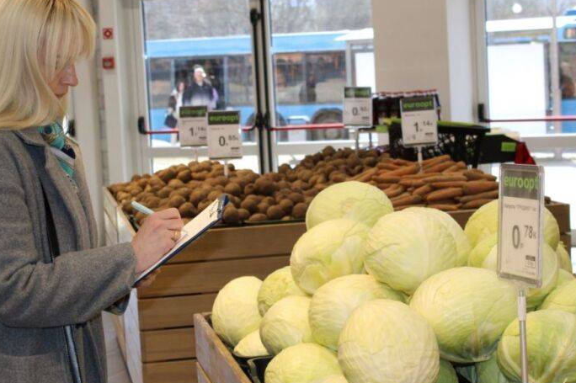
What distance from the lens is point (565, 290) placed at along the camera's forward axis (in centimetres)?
218

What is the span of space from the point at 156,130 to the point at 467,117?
326 cm

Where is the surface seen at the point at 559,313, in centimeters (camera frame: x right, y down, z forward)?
(56, 25, 201)

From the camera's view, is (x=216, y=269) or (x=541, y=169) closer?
(x=541, y=169)

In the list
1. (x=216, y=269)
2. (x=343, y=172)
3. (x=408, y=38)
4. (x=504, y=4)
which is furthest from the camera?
(x=504, y=4)

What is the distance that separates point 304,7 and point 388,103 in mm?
3338

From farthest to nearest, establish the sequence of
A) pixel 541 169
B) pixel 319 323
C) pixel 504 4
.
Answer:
pixel 504 4, pixel 319 323, pixel 541 169

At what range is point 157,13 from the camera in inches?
394

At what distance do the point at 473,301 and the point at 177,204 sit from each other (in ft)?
10.4

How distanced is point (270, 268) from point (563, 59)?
213 inches

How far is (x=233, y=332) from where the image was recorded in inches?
104

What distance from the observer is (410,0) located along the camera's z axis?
25.0 ft

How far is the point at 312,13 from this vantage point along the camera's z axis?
31.8 ft

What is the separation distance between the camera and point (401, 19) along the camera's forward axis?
7.65m

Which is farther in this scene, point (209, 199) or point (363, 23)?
point (363, 23)

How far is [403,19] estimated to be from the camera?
7650 millimetres

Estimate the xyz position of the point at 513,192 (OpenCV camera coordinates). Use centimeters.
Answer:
(44, 0, 189)

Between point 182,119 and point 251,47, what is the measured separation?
358 centimetres

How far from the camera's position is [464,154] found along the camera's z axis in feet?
19.0

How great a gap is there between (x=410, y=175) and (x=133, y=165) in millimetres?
5799

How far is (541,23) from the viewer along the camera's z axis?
29.4 ft

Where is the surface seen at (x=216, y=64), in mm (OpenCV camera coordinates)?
(-732, -1308, 9991)

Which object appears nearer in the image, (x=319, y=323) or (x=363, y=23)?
(x=319, y=323)
